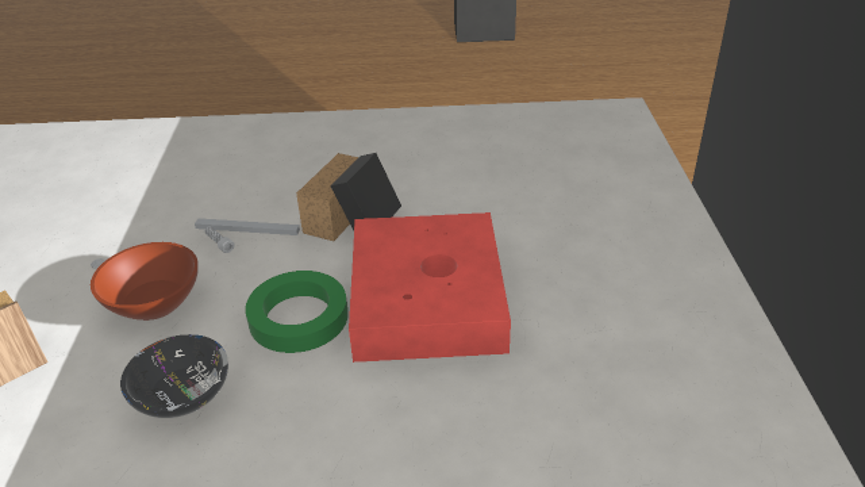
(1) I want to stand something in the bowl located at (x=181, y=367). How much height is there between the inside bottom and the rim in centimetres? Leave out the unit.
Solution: 2.8
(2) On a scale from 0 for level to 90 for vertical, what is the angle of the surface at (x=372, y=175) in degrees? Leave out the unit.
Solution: 66
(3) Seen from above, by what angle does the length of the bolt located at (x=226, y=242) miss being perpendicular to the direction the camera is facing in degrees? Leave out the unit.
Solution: 47
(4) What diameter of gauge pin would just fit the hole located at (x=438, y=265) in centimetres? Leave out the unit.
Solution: 4.3
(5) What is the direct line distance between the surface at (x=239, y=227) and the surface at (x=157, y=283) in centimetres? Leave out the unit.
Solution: 13.9
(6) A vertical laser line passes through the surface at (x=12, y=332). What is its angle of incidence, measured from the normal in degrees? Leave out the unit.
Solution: 75
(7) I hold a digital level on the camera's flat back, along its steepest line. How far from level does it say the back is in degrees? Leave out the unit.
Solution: 53
